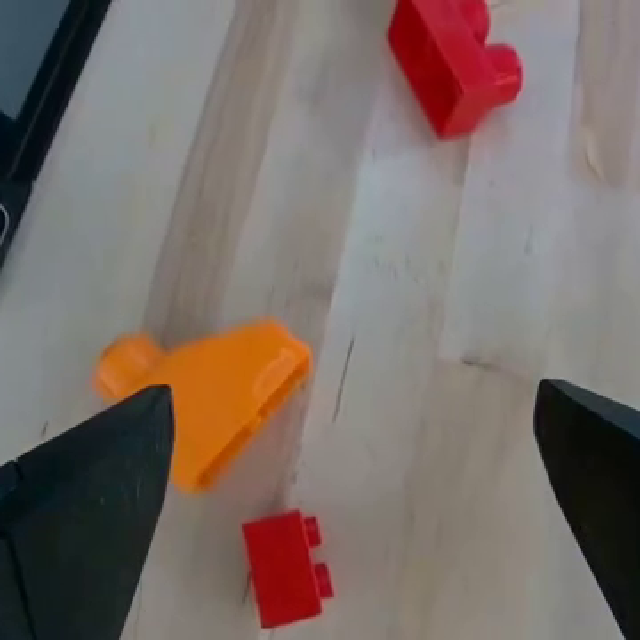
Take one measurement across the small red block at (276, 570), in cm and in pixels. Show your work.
Physical size: about 2.2 cm
Edges: (249, 577), (318, 561)
Size in the image = sqrt((318 - 249)^2 + (577 - 561)^2) = 71 px
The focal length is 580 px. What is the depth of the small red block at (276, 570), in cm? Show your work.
Depth = focal length * physical size / size in the image = 580 * 2.2 / 71 = 18.0 cm
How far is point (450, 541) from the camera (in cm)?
21.2
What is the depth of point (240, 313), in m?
0.240
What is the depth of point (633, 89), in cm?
27.3
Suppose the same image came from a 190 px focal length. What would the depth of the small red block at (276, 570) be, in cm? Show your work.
Depth = focal length * physical size / size in the image = 190 * 2.2 / 71 = 5.9 cm
